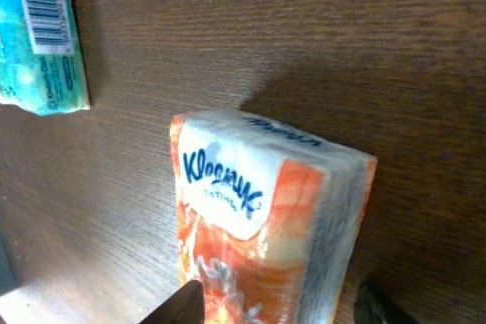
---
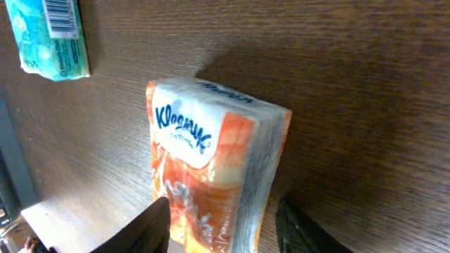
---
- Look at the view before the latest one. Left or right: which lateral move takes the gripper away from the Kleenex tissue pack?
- right
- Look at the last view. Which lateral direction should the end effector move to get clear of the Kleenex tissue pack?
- right
